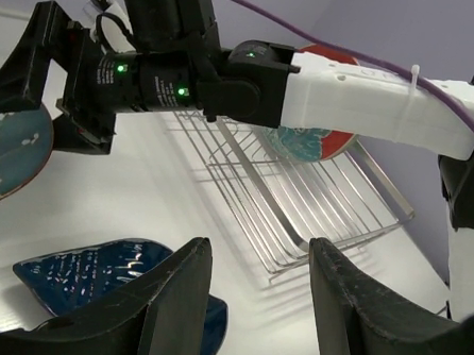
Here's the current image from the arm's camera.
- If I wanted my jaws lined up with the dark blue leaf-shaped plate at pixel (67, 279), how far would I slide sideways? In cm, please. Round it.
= left by 18
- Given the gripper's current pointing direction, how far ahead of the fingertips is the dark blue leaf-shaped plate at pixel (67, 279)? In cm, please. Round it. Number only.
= 10
